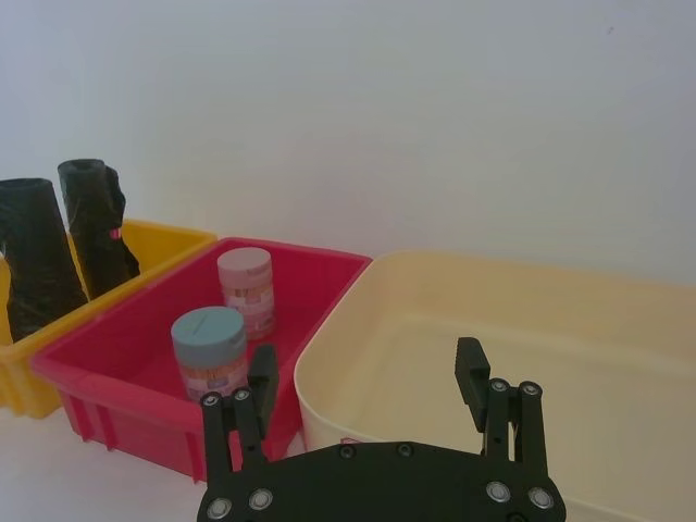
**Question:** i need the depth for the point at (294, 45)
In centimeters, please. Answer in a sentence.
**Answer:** The depth of the point at (294, 45) is 46.1 cm.

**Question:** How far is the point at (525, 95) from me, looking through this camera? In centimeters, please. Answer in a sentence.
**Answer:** The point at (525, 95) has a depth from the camera of 40.9 cm.

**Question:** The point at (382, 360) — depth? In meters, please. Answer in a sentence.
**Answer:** Along the camera's viewing axis, the point at (382, 360) is 0.393 m out.

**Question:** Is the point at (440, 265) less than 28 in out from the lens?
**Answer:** yes

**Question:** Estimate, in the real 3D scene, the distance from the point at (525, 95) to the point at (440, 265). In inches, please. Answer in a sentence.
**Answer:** Measured in 3D, the distance from the point at (525, 95) to the point at (440, 265) is 7.2 in.

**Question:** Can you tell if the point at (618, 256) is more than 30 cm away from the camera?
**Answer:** yes

